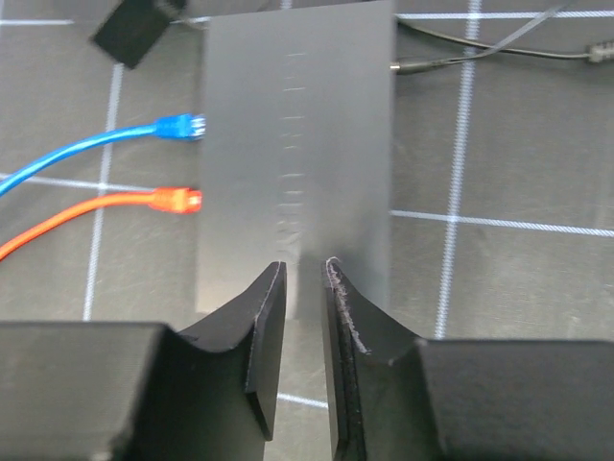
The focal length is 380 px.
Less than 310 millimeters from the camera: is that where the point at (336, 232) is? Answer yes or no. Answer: yes
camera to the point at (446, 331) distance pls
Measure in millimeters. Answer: 192 millimeters
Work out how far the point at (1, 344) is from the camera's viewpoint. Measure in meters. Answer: 0.03 meters
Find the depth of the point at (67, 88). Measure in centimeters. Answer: 25 centimeters
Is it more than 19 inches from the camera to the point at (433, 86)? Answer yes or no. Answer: no
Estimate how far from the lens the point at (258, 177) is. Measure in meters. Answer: 0.19 meters
